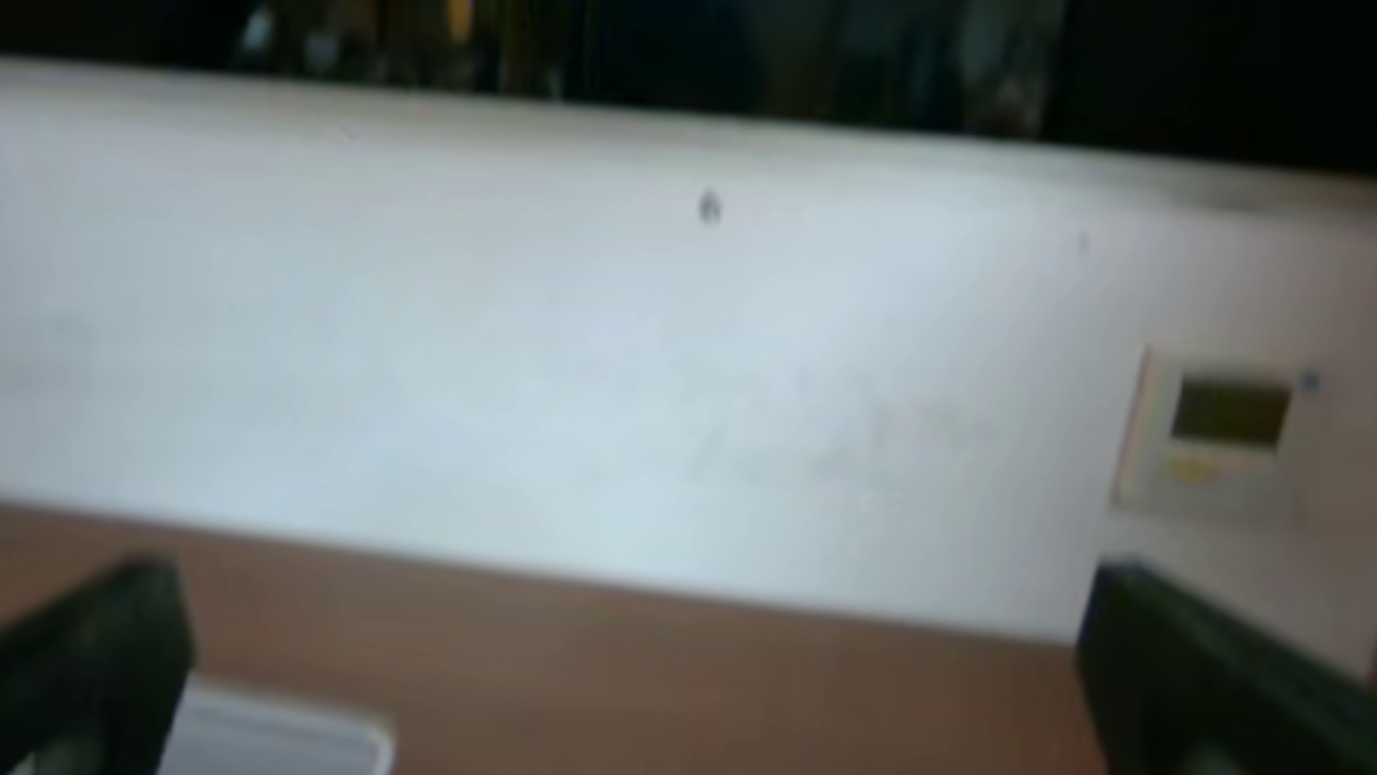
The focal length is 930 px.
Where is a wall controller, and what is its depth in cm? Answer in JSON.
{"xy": [1226, 417], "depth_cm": 69.4}
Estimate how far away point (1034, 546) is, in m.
0.745
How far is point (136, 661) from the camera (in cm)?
8.5
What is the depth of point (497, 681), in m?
0.672
